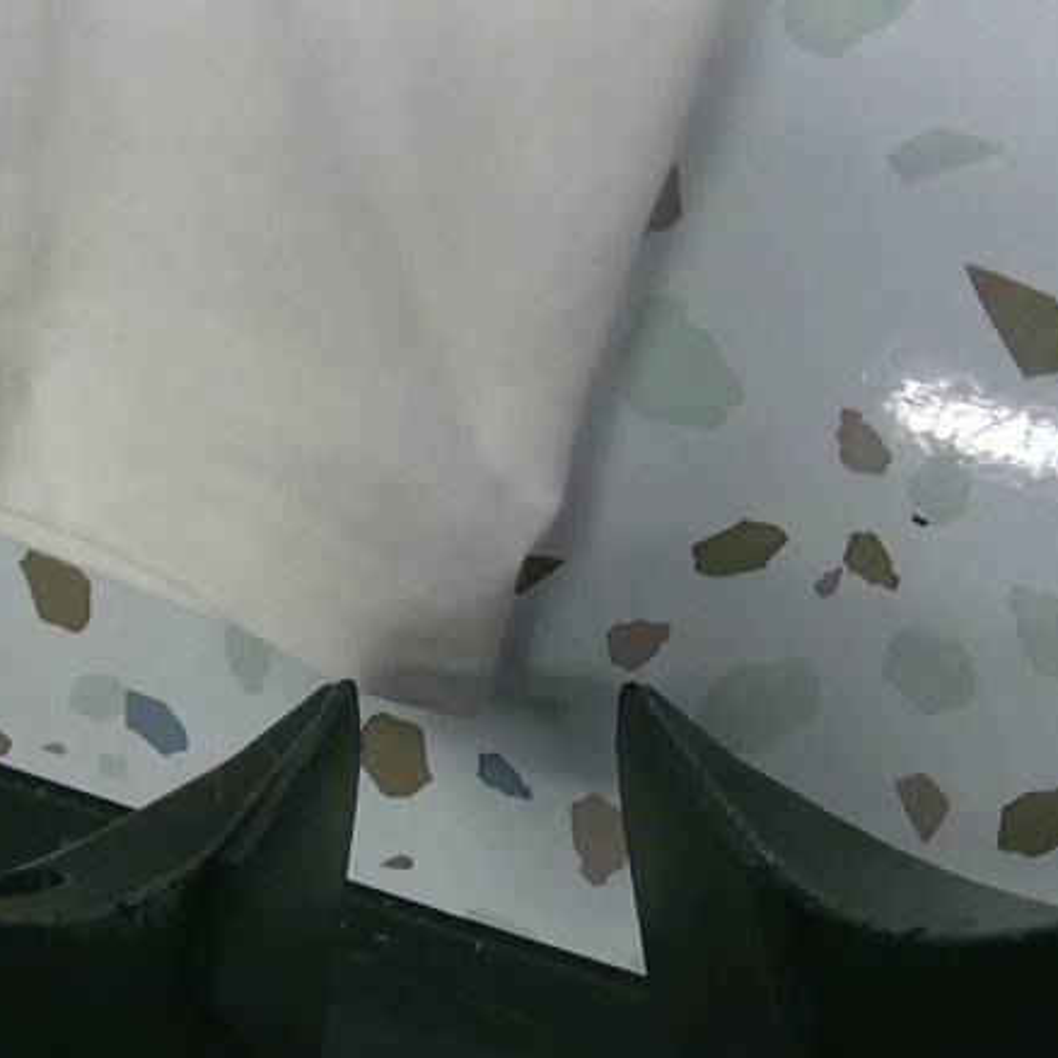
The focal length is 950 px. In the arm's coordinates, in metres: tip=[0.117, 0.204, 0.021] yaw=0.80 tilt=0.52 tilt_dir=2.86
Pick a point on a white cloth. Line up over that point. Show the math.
White cloth: pixel (211, 295)
Where the gripper would land: (503, 676)
Error right in the picture ~ -0.046 m
Error up in the picture ~ 0.060 m
Picture right, in the arm's axes = (cos(yaw), sin(yaw)) = (cos(0.80), sin(0.80)) = (0.697, 0.717)
Picture up, in the arm's axes = (-sin(yaw), cos(yaw)) = (-0.717, 0.697)
Move = error right * picture right + error up * picture up = -0.046 * (0.697, 0.717) + 0.060 * (-0.717, 0.697) = (-0.075, 0.009) m
New position = tip + move = (0.117, 0.204) + (-0.075, 0.009) = (0.042, 0.213) m
Distance to move = sqrt((-0.075)**2 + 0.009**2) = 0.076 m
Lined up before moving (within 0.02 m)? 0.076 >= 0.02, so no
